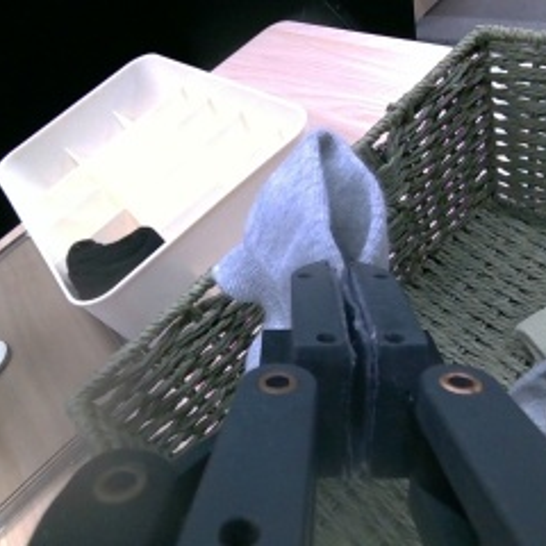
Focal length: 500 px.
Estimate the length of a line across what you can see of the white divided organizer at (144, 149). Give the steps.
Actual size ≈ 20.3 cm
Edge pixels: (49, 268), (240, 85)
Apparent size = √((240 − 49)² + (268 − 85)²) = 265 px
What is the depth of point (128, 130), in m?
0.492
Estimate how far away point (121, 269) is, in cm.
30.5
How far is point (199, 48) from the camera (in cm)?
140.6
